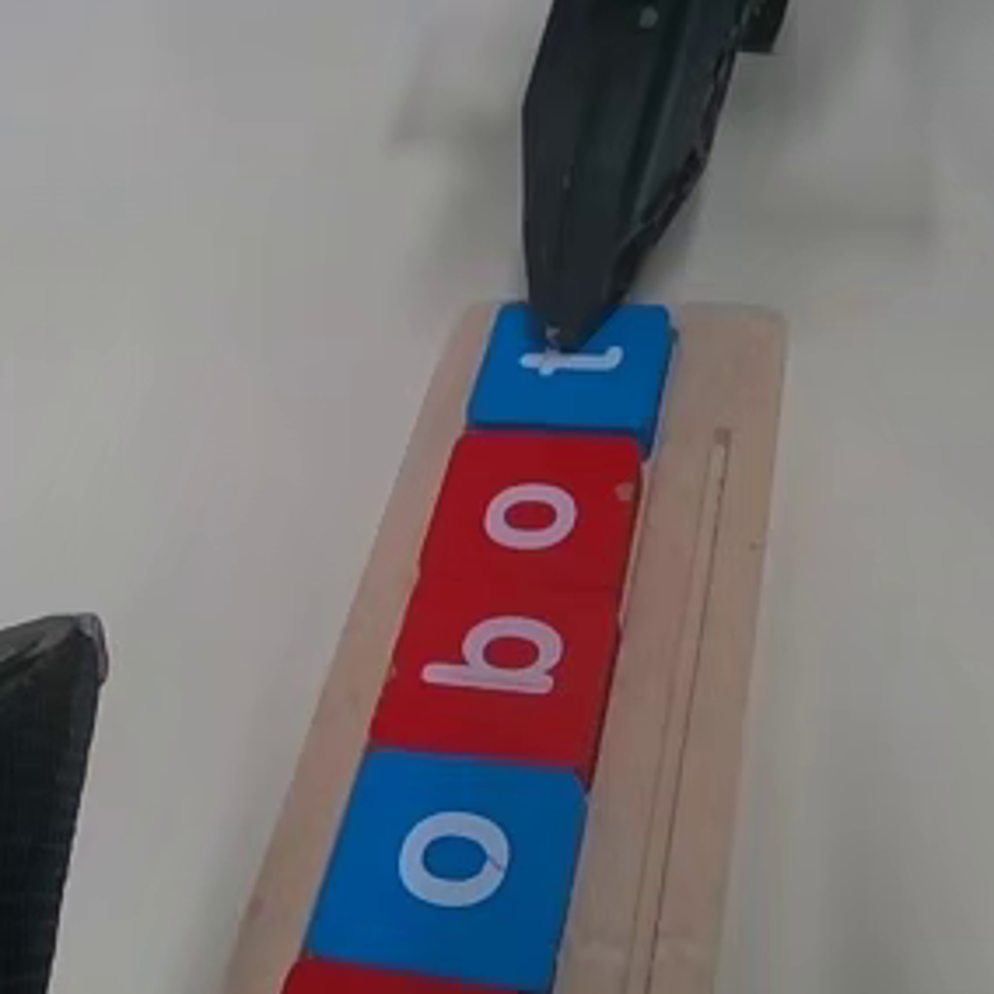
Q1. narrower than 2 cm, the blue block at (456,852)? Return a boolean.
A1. False

